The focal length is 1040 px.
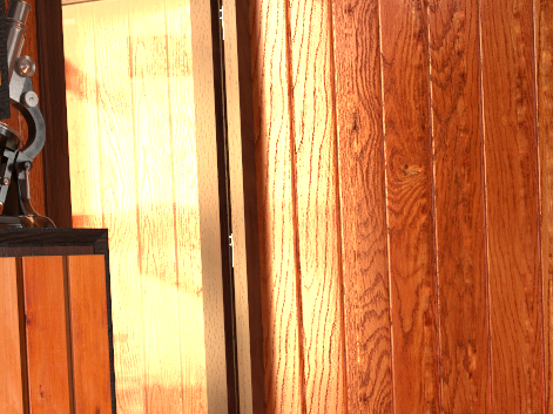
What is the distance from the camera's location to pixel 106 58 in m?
2.69

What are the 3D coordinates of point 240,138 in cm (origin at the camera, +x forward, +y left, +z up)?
(253, 9, 16)

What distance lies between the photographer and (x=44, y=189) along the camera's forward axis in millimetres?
1937

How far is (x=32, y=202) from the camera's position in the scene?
1908 millimetres

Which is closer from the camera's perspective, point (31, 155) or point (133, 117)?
point (31, 155)

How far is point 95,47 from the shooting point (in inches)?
106

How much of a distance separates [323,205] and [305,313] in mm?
264

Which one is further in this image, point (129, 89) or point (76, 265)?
point (129, 89)

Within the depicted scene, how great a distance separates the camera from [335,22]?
2482mm

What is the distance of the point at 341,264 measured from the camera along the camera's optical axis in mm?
2460

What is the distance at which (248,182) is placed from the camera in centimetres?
255

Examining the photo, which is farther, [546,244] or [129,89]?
[129,89]

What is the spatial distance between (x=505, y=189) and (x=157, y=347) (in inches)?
37.6

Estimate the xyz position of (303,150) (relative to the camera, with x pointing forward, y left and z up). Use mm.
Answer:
(2517, -65, 134)

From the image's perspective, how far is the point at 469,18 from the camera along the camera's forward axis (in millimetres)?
2318

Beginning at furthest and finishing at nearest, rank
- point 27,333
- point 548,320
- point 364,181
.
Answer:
point 364,181 → point 548,320 → point 27,333

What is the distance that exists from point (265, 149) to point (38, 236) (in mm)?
1138

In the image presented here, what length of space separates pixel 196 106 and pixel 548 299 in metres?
0.97

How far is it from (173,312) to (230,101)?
543 millimetres

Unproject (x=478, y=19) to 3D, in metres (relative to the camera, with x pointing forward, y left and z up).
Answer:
(2.31, -0.44, 0.41)

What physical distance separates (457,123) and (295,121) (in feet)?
1.35

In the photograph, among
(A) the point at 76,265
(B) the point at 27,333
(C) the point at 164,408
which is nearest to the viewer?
(B) the point at 27,333

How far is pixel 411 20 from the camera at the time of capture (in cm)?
239
